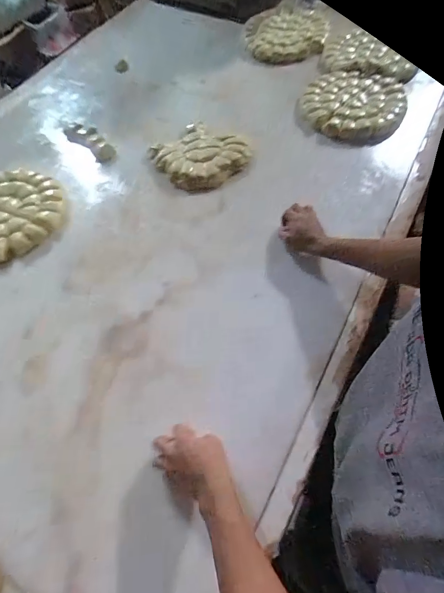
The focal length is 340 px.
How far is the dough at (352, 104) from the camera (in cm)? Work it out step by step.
Endpoints: (298, 108), (407, 108)
Physical size ≈ 29.8 cm
Size in the image = 407 - 298 = 109 px
Distance = focal length * physical size / size in the image = 340 * 29.8 / 109 = 93.0 cm
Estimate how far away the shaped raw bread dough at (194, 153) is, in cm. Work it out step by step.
Endpoints: (170, 182), (244, 139)
Physical size ≈ 21.7 cm
Size in the image = sqrt((244 - 170)^2 + (182 - 139)^2) = 86 px
Distance = focal length * physical size / size in the image = 340 * 21.7 / 86 = 85.8 cm
